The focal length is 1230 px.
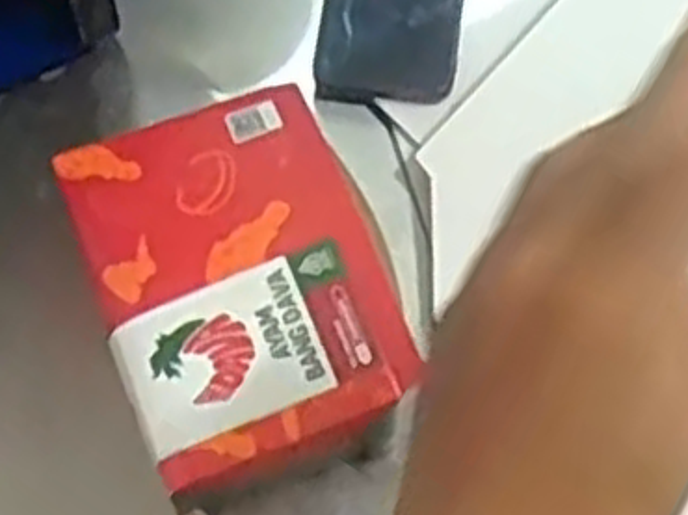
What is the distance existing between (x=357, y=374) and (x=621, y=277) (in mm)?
255

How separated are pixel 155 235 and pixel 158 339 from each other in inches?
1.97

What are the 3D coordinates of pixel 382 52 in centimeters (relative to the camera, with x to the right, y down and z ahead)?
(2.1, -11.3, 67.6)

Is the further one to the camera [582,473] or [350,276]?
[350,276]

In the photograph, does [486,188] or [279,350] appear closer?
[279,350]

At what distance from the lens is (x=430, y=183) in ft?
2.084

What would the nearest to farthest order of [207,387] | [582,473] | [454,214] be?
[582,473] → [207,387] → [454,214]

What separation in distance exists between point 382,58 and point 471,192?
9.8 cm

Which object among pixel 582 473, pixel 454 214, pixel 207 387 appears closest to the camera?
pixel 582 473

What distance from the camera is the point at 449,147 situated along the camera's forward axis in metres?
0.644

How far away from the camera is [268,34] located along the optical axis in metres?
0.849

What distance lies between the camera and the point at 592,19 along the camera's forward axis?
686 millimetres

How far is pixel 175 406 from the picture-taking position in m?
0.539

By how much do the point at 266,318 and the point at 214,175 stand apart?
7.6 cm

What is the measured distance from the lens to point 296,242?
21.92 inches

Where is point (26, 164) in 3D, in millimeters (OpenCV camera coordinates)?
(-172, -50, 676)

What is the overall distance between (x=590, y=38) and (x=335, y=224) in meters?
0.216

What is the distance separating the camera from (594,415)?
306 mm

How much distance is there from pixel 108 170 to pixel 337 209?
0.362 feet

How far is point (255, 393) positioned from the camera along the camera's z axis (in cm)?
53.9

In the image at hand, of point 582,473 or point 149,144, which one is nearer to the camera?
point 582,473

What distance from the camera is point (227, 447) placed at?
530 mm

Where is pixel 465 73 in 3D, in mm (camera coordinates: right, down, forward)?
(67, -102, 675)
